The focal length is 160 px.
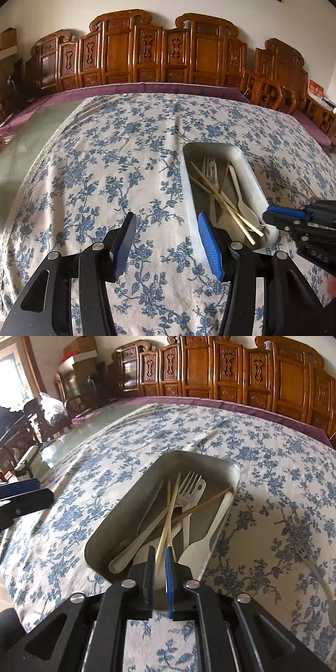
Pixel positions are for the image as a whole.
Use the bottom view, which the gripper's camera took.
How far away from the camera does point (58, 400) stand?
122.5 cm

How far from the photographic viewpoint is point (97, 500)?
27.9cm

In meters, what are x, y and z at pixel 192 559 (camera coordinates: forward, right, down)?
(0.173, 0.028, 0.061)

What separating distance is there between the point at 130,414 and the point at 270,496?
0.584m

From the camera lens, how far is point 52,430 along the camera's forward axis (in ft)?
3.984

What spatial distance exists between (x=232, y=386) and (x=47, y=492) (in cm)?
126.4

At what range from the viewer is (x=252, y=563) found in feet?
0.572

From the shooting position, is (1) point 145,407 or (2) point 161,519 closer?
(2) point 161,519

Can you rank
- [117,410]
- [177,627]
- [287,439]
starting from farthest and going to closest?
[117,410] → [287,439] → [177,627]

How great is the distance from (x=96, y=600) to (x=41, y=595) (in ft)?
0.676

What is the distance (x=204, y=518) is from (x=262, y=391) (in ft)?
3.737

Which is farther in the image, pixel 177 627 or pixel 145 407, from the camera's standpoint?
pixel 145 407

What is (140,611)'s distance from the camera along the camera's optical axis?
60 millimetres

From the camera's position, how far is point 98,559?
170mm

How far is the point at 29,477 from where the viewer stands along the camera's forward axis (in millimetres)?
382

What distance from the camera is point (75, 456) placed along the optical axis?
0.419m

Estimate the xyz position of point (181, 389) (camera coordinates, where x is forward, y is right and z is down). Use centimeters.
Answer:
(110.4, 12.1, -93.2)
